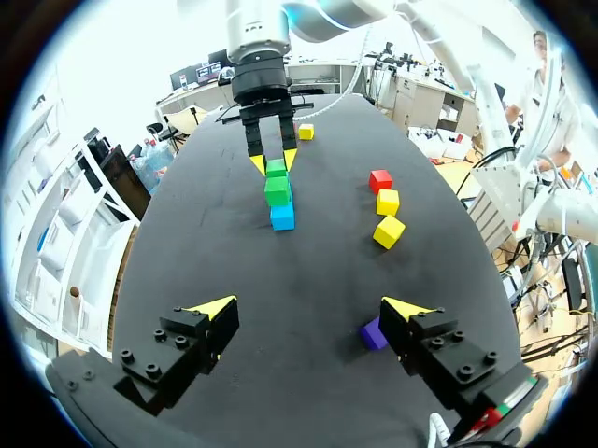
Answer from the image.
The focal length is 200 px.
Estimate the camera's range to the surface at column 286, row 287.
About 0.238 meters

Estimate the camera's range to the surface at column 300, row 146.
About 0.433 meters

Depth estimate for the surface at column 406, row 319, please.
About 0.073 meters

